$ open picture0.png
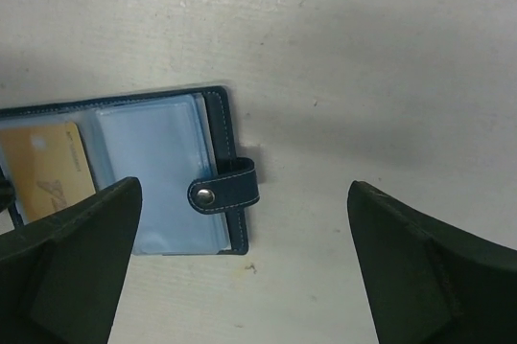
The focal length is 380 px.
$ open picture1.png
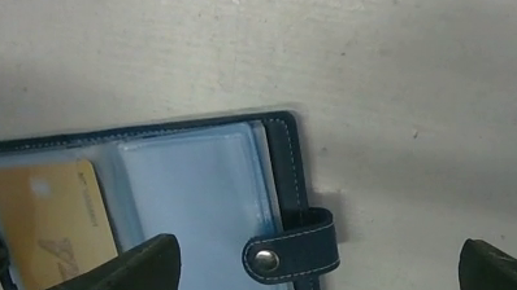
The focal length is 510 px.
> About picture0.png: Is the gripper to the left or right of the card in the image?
right
